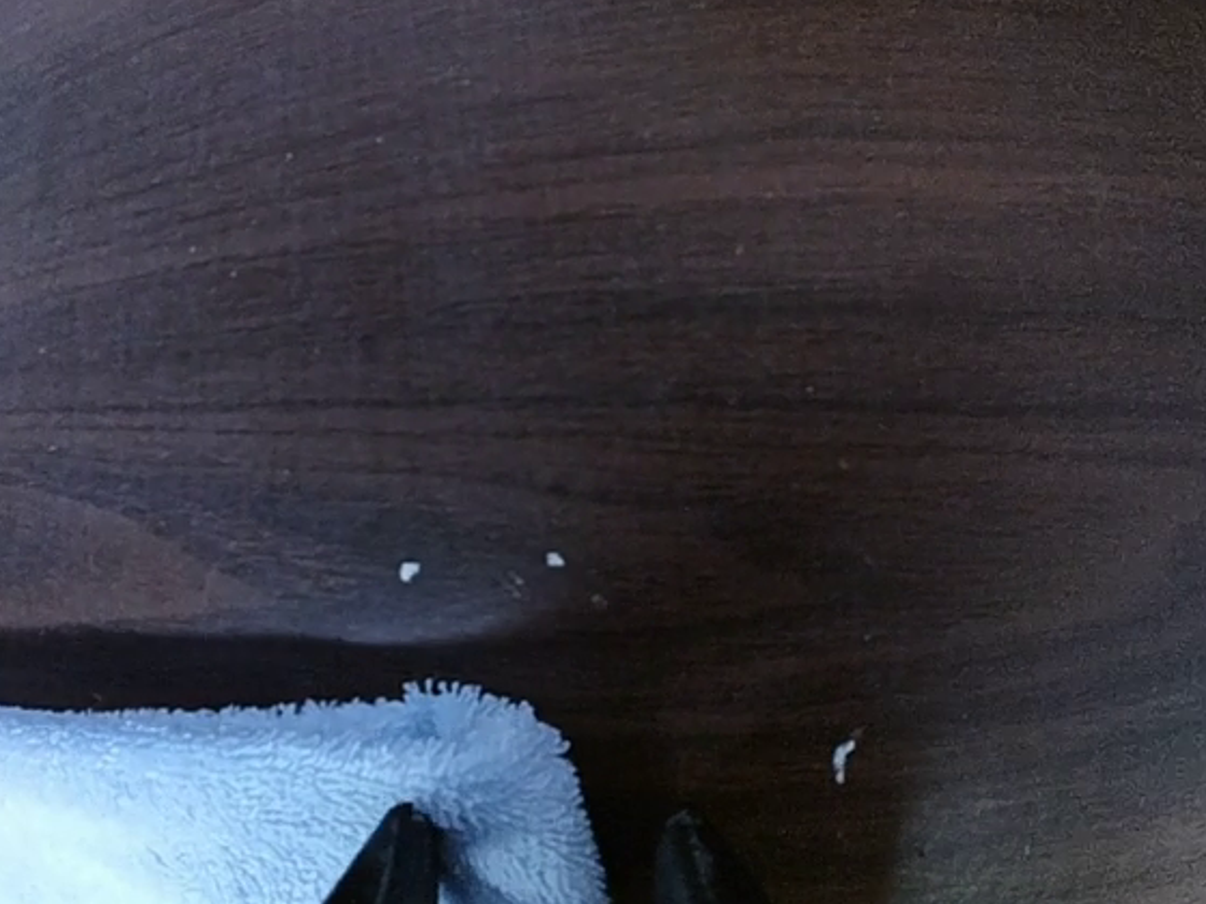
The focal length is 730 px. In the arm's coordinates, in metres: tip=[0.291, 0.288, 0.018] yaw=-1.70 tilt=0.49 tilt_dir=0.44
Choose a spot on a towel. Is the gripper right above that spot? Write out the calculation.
Towel: at (11, 838)
Going straight down, the gripper lands at: (543, 838)
Error right in the image ~ -0.125 m
Error up in the image ~ -0.032 m
Image right, in the arm's axes = (cos(yaw), sin(yaw)) = (cos(-1.70), sin(-1.70)) = (-0.129, -0.992)
Image up, in the arm's axes = (-sin(yaw), cos(yaw)) = (0.992, -0.129)
Move = error right * image right + error up * image up = -0.125 * (-0.129, -0.992) + (-0.032) * (0.992, -0.129) = (-0.016, 0.128) m
New position = tip + move = (0.291, 0.288) + (-0.016, 0.128) = (0.275, 0.416) m
Distance to move = sqrt((-0.016)**2 + 0.128**2) = 0.129 m
Lined up (within 0.02 m)? 0.129 >= 0.02, so no
